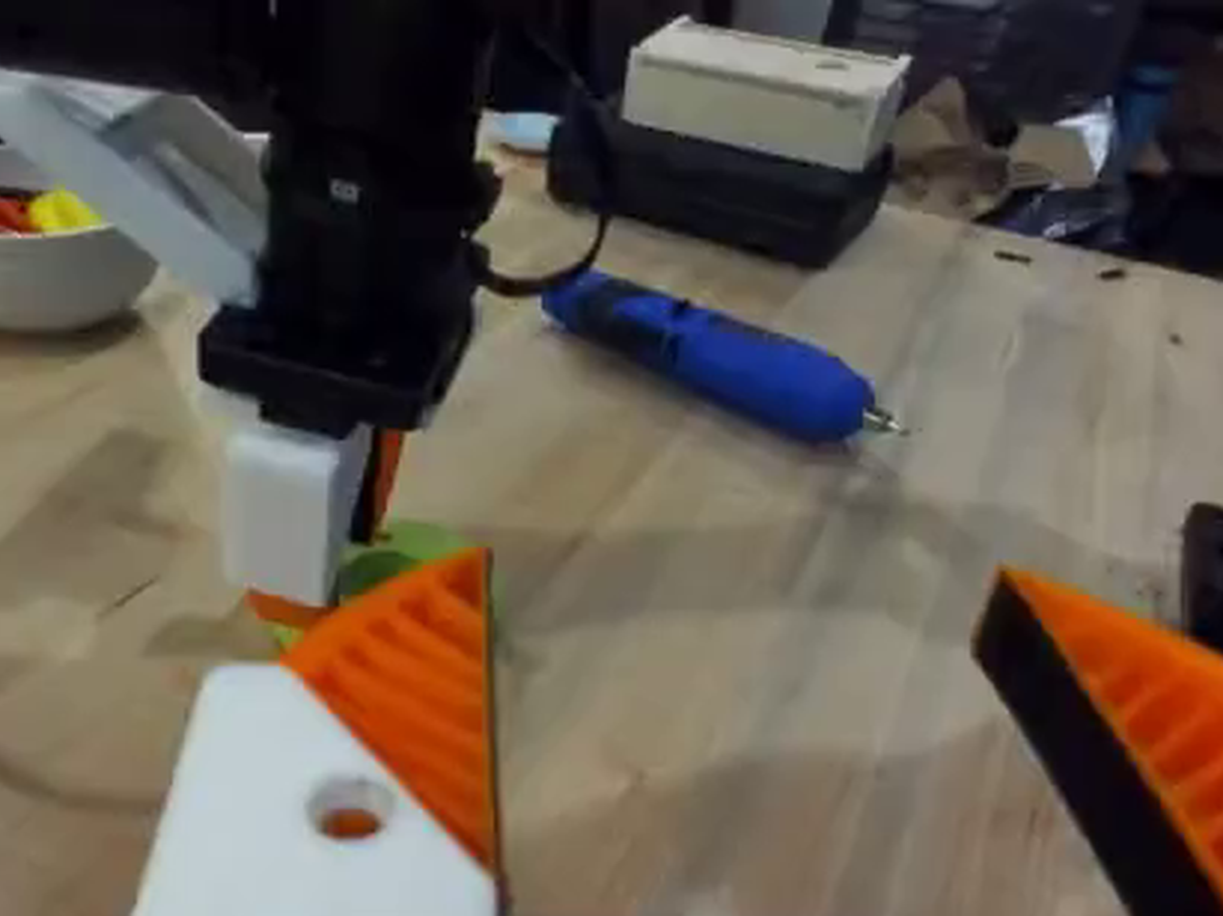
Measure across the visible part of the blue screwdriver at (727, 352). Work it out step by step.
True span ≈ 4.3 cm
Endpoints: (710, 396), (740, 322)
Span in the image = sqrt((740 - 710)^2 + (396 - 322)^2) = 80 px
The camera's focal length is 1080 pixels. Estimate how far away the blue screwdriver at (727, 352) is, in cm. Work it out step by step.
Distance from the camera = focal length * true span / span in the image = 1080 * 4.3 / 80 = 58.0 cm
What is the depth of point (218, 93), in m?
0.266
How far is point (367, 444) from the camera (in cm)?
35.4
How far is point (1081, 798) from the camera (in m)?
0.167
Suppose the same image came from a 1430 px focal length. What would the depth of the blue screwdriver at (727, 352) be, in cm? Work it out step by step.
Distance from the camera = focal length * true span / span in the image = 1430 * 4.3 / 80 = 76.9 cm
